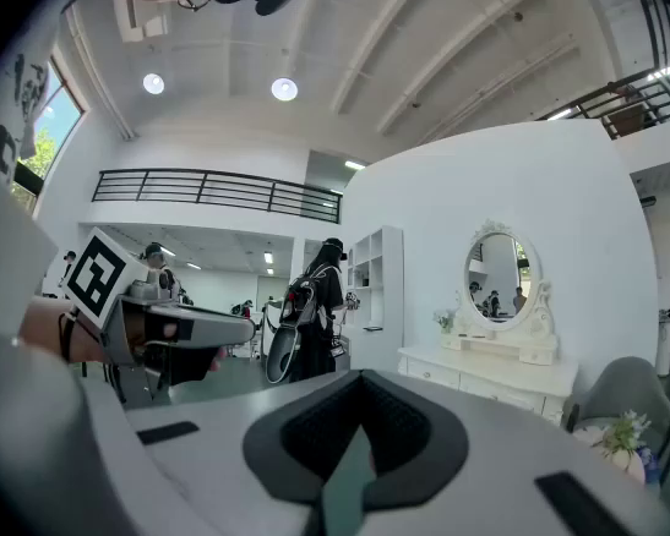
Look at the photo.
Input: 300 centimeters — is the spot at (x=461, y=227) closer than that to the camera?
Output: Yes.
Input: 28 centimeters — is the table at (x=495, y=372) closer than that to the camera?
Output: No.
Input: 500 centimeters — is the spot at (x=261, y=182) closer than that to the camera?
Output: Yes.
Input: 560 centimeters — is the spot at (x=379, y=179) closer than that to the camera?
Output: Yes.
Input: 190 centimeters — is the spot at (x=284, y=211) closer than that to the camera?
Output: No.
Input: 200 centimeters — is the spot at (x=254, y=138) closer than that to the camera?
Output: No.
